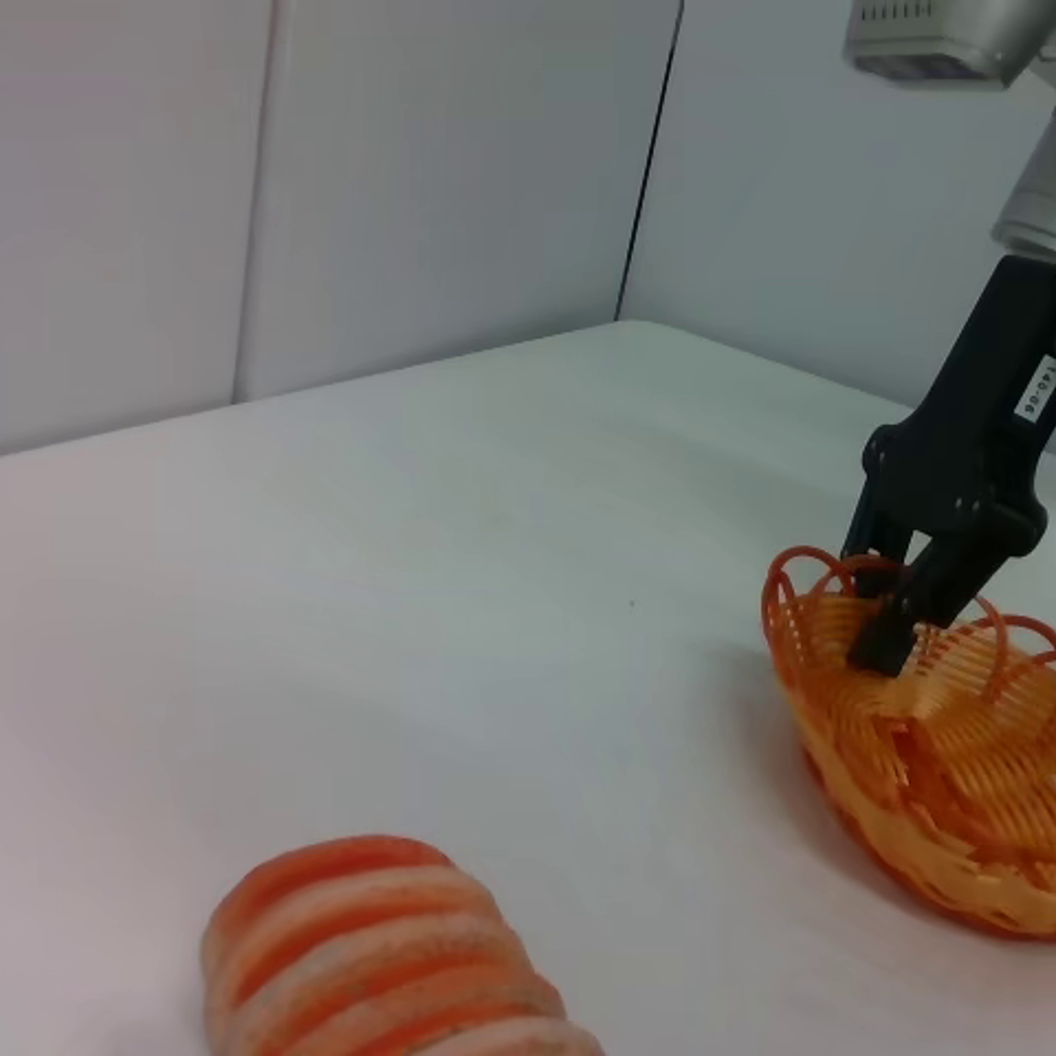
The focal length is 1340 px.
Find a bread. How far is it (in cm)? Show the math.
Pixel: (379, 958)
Edges: (201, 946), (522, 946)
Size in pixels = 522 - 201 = 321 px
Real size ≈ 6.1 cm
Distance = focal length · real size / size in pixels = 1340 · 6.1 / 321 = 25.5 cm
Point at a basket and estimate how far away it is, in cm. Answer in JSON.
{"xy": [960, 854], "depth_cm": 34.4}
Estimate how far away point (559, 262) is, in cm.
79.6
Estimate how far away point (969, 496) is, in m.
0.384
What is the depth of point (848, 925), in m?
0.348
